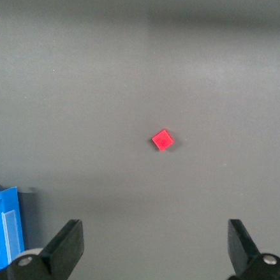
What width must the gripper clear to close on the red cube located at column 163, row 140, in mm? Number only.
40
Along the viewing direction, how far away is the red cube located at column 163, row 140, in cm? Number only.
56.8
